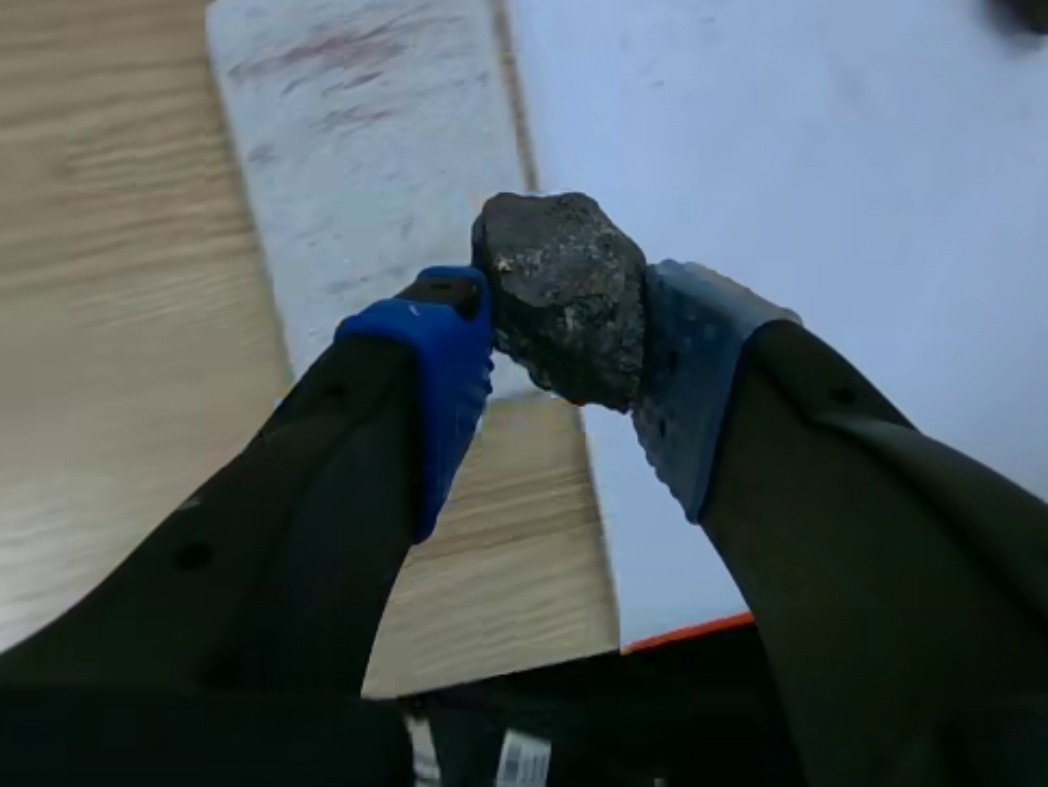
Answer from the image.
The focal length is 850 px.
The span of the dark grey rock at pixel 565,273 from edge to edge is 2 cm.
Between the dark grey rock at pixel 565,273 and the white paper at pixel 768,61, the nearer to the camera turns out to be the dark grey rock.
